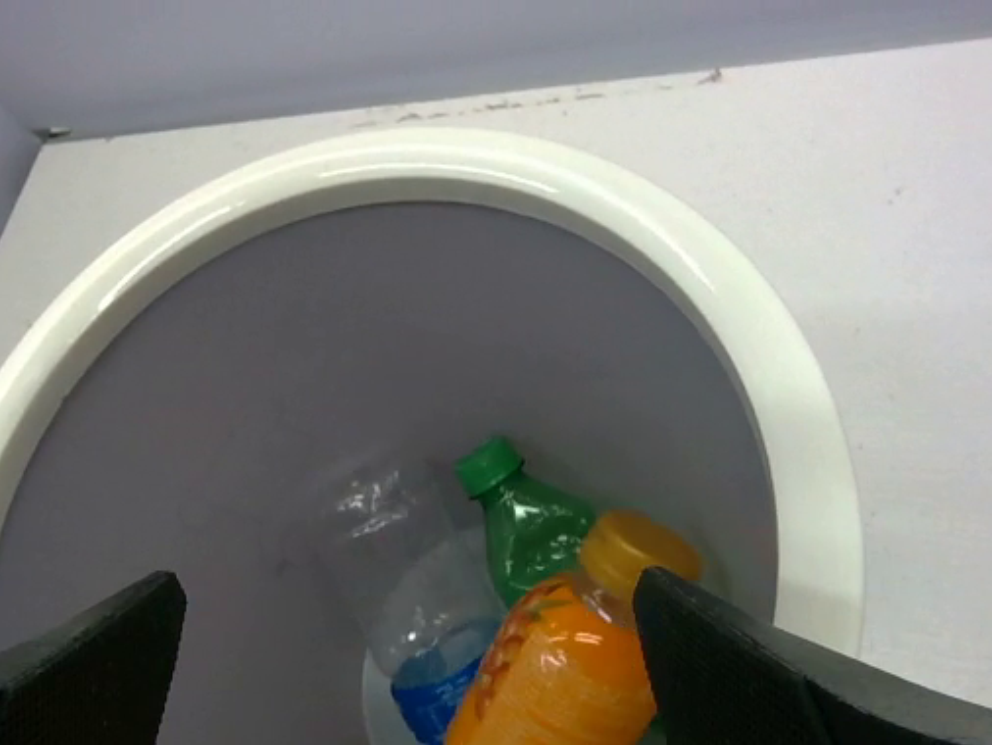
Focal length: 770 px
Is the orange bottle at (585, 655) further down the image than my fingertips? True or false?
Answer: true
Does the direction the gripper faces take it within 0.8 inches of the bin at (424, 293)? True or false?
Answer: false
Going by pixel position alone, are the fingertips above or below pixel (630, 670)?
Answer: above
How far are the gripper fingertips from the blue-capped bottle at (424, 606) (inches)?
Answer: 8.3
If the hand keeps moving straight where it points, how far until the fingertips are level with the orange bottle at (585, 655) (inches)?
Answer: 1.5
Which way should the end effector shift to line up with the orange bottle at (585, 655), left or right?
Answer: right
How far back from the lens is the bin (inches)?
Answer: 10.6
